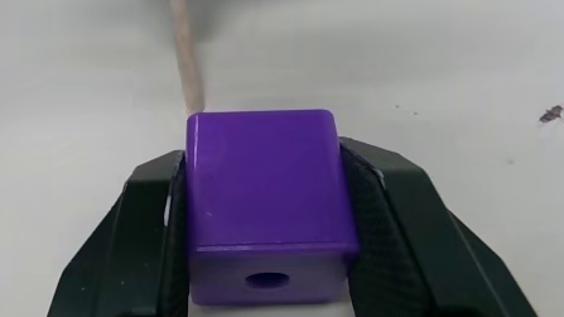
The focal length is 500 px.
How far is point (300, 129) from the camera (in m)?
0.090
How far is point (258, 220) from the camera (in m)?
0.080
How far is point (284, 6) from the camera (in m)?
0.142
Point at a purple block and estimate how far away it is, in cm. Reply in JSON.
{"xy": [273, 240], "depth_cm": 7.7}
